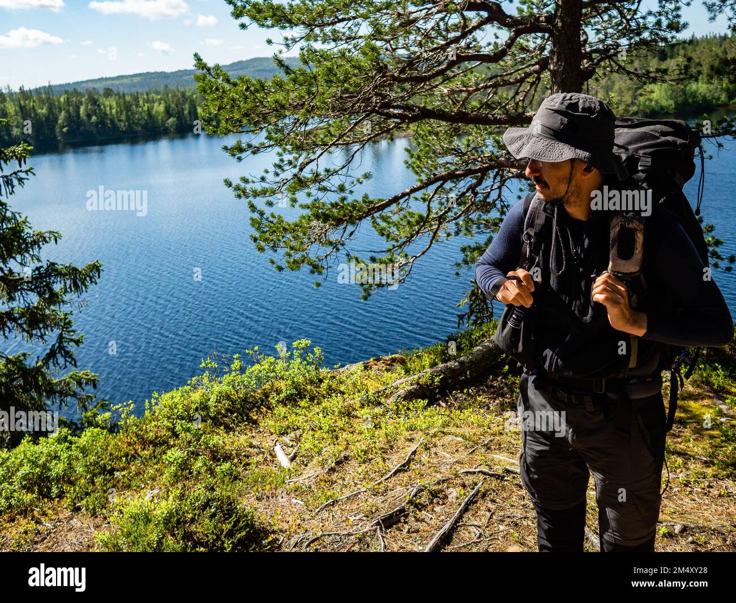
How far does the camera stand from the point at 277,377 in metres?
9.86

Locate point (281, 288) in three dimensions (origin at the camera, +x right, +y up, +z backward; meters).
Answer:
(-4.21, 0.64, -27.27)

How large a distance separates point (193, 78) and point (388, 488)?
5532 millimetres

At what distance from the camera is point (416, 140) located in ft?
32.2

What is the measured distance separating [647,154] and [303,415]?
254 inches

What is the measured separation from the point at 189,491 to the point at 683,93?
64.3 metres

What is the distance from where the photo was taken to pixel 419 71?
806 centimetres

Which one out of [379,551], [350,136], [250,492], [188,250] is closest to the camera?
[379,551]

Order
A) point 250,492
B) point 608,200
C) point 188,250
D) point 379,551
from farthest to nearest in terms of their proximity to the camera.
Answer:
point 188,250 > point 250,492 > point 379,551 > point 608,200

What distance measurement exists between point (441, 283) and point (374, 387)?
16.9 m

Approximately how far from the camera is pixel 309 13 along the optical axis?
7.17m

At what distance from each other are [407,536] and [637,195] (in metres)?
3.05

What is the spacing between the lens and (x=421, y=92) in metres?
8.37

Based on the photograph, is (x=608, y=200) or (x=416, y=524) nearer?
(x=608, y=200)

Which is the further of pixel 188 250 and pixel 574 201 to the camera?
pixel 188 250

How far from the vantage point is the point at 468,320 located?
33.9 ft

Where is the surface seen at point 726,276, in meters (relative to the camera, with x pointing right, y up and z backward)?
(14.33, 1.00, -22.31)

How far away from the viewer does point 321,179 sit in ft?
25.2

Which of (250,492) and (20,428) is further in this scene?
(20,428)

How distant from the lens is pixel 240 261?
30.7 metres

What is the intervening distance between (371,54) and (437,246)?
893 inches

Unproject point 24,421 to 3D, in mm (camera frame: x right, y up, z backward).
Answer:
(-7674, -2678, -12461)

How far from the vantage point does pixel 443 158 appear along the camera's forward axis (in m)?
9.43
